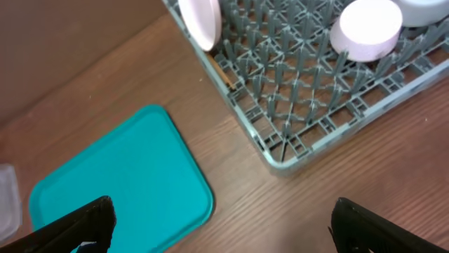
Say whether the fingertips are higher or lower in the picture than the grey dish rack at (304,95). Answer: The fingertips are lower in the picture.
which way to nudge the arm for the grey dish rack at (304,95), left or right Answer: My answer: right.
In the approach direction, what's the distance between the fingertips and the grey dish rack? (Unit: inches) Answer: Close to 15.3 inches.
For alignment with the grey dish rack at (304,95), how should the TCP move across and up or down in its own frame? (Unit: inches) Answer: The gripper should go 6.7 inches to the right and 2.8 inches down.
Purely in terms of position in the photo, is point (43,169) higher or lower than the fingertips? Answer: Point (43,169) is higher in the photo.
